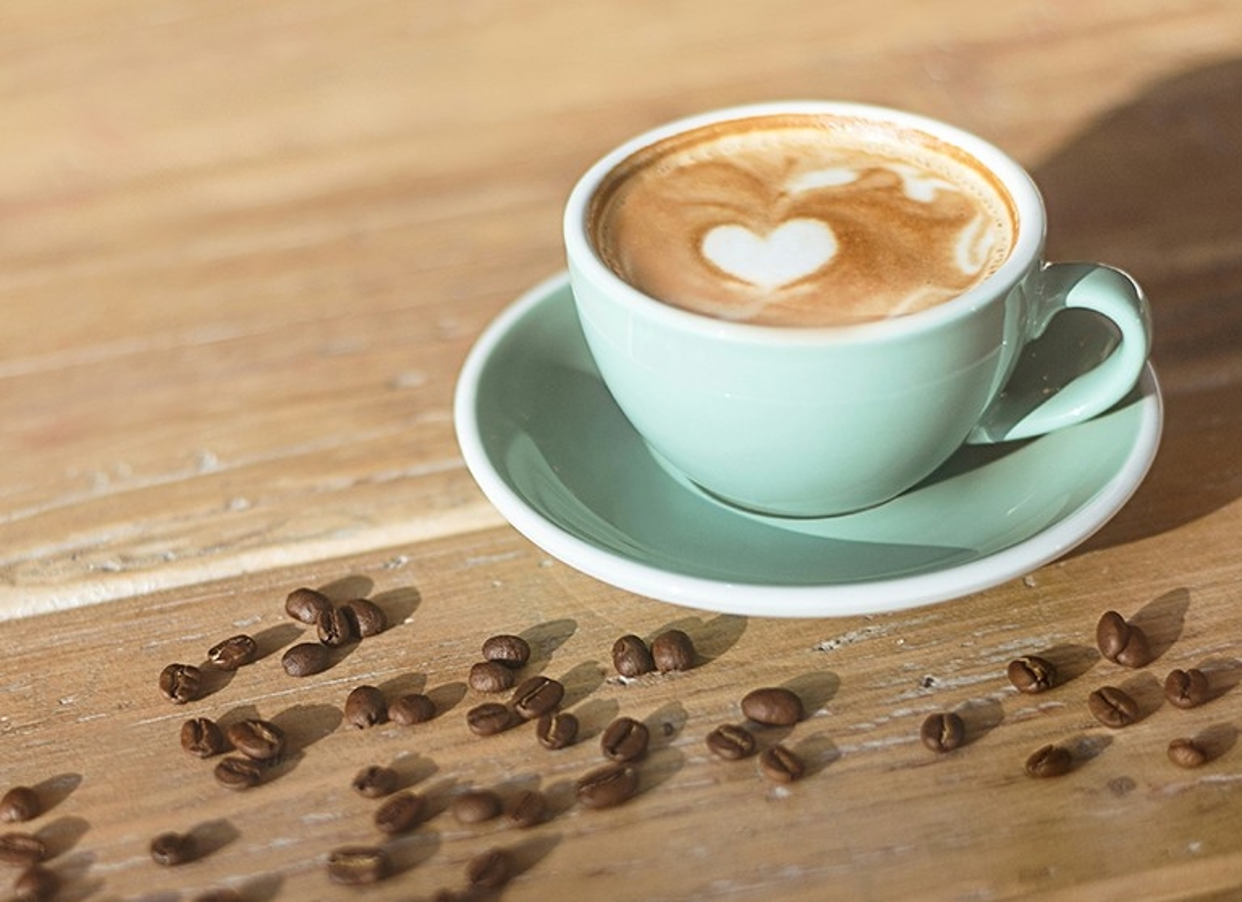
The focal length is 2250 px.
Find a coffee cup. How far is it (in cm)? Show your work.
Position in the image: (832, 301)
Endpoints: (570, 262), (1147, 345)
Size in pixels = sqrt((1147 - 570)^2 + (345 - 262)^2) = 583 px
Actual size: about 12.8 cm
Depth = focal length * actual size / size in pixels = 2250 * 12.8 / 583 = 49.4 cm
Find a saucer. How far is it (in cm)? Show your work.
Position in the image: (765, 556)
Endpoints: (464, 450), (1105, 522)
Size in pixels = sqrt((1105 - 464)^2 + (522 - 450)^2) = 645 px
Actual size: about 14.4 cm
Depth = focal length * actual size / size in pixels = 2250 * 14.4 / 645 = 50.2 cm
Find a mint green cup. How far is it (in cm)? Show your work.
Position in the image: (856, 374)
Endpoints: (599, 369), (1147, 345)
Size in pixels = sqrt((1147 - 599)^2 + (369 - 345)^2) = 549 px
Actual size: about 11.8 cm
Depth = focal length * actual size / size in pixels = 2250 * 11.8 / 549 = 48.4 cm
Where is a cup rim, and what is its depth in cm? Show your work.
Position in the image: (822, 333)
Endpoints: (563, 230), (1045, 223)
Size in pixels = sqrt((1045 - 563)^2 + (230 - 223)^2) = 482 px
Actual size: about 10.4 cm
Depth = focal length * actual size / size in pixels = 2250 * 10.4 / 482 = 48.5 cm
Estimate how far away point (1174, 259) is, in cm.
61.8
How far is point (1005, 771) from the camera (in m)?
0.46
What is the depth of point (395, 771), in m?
0.47
